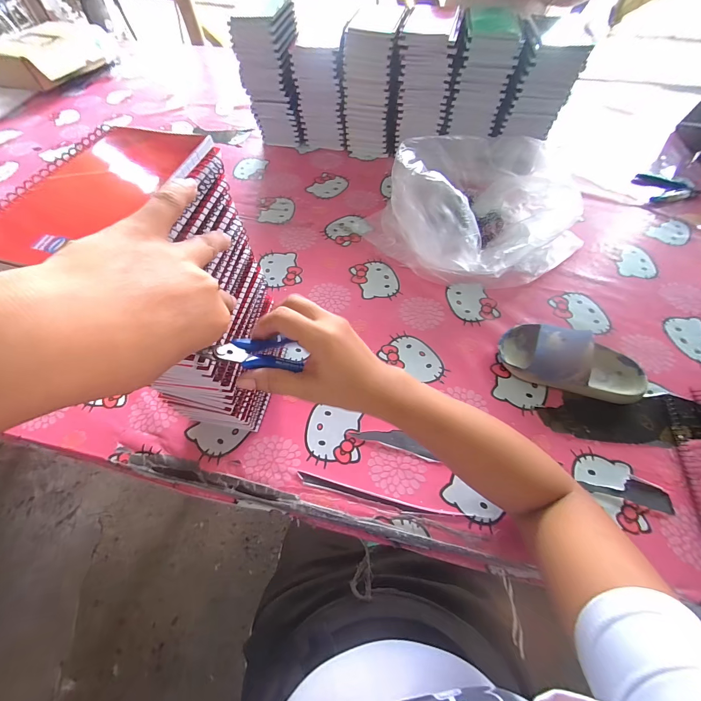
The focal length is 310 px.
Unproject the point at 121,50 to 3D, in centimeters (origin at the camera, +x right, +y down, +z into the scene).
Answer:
(-72.4, -94.9, 99.6)

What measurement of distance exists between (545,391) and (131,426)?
0.540m

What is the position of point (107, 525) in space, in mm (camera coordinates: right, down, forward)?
(-862, 619, 1115)

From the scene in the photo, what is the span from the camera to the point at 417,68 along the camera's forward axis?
0.551 m

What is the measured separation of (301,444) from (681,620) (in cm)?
32.7

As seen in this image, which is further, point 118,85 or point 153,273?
point 118,85

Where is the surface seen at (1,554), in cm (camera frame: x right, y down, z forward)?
(-119.0, 69.4, 107.3)

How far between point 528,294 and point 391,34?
1.622 ft

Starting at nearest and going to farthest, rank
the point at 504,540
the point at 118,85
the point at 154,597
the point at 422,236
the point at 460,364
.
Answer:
the point at 504,540
the point at 460,364
the point at 422,236
the point at 118,85
the point at 154,597

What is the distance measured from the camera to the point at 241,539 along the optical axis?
108.8 centimetres

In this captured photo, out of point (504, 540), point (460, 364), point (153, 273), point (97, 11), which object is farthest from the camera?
point (97, 11)

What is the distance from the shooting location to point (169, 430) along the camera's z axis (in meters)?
0.397

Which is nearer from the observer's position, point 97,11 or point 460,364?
point 460,364

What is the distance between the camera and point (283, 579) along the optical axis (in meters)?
0.498

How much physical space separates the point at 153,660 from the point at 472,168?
153.6 cm

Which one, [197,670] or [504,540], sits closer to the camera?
[504,540]

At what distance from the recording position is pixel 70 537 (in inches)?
43.02

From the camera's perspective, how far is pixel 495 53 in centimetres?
52.2

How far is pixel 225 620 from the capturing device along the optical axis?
3.253 feet

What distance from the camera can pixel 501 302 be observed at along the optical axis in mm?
495

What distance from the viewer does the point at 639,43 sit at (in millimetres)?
1176

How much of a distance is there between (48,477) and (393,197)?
1.560m

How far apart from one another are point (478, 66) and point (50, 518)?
5.844ft
